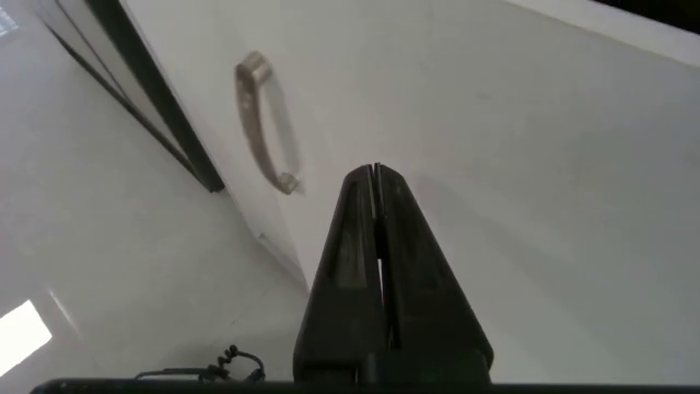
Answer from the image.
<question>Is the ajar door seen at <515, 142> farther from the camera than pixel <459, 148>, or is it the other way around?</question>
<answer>Pixel <459, 148> lies farther out.</answer>
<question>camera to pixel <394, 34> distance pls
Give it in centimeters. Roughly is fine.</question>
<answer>It's roughly 16 centimeters from the lens.</answer>
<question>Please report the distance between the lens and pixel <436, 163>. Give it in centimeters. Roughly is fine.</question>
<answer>It's about 19 centimeters away.</answer>
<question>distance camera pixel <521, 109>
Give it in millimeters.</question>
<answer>Maybe 136 millimeters.</answer>
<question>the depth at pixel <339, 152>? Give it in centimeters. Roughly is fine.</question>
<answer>Estimated at 26 centimeters.</answer>
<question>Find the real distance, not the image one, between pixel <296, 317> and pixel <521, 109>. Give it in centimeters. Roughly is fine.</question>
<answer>It's about 89 centimeters.</answer>
